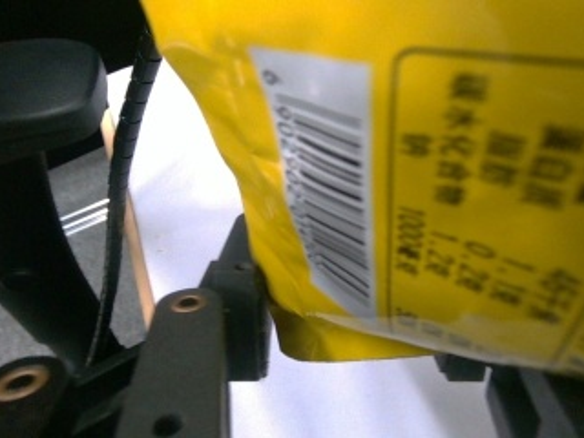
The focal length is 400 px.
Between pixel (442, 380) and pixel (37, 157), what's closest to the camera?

pixel (442, 380)

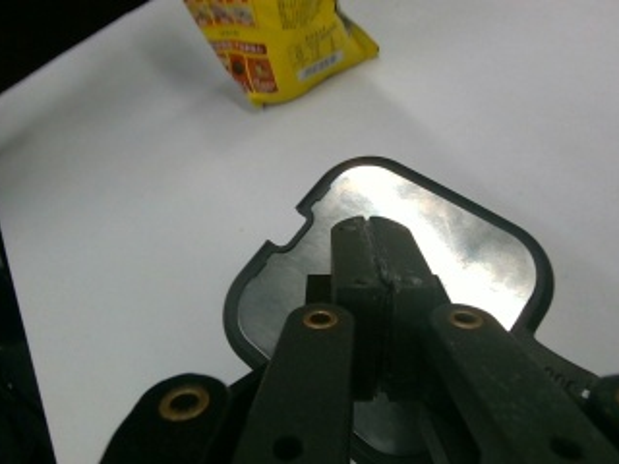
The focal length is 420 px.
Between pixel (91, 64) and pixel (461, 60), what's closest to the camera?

pixel (461, 60)

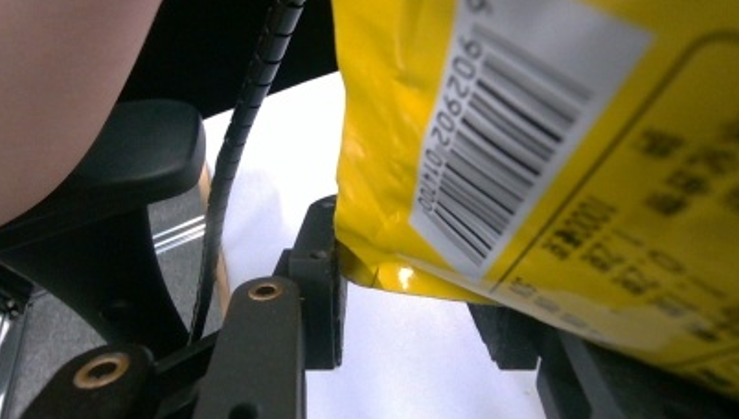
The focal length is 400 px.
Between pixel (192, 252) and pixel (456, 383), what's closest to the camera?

pixel (456, 383)

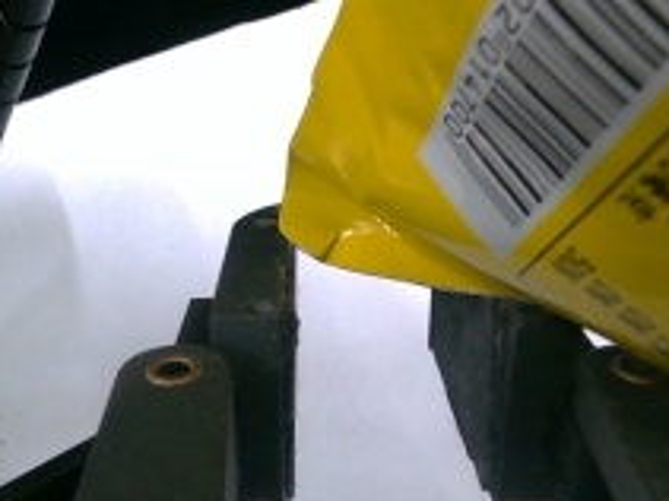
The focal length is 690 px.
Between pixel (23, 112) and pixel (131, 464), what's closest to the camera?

pixel (131, 464)

